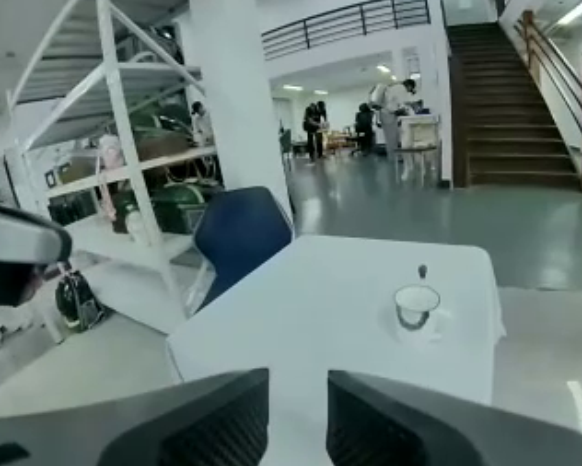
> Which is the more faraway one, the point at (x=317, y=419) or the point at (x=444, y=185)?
the point at (x=444, y=185)
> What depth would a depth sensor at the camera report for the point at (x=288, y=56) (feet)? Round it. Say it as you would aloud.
twenty-one feet
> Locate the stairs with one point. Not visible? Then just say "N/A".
(x=520, y=104)
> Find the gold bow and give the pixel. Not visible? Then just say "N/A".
N/A
